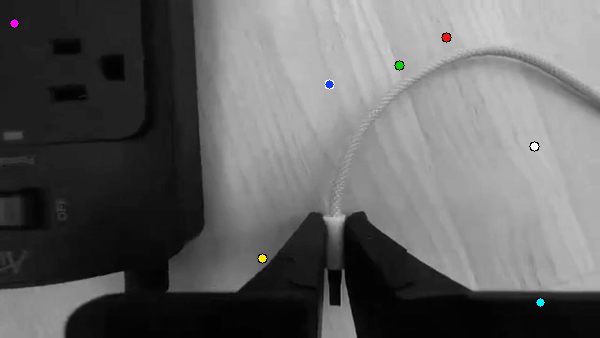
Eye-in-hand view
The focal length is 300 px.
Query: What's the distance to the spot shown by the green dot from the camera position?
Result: 10.2 centimeters
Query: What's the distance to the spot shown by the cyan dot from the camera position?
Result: 3.4 centimeters
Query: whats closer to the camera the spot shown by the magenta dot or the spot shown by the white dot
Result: the spot shown by the magenta dot
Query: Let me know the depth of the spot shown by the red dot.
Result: 10.1 centimeters
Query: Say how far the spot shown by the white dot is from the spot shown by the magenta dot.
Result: 15.5 centimeters
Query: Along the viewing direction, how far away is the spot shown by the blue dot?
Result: 10.2 centimeters
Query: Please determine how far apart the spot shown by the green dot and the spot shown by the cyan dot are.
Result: 8.5 centimeters
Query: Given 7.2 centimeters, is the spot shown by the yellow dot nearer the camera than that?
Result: no
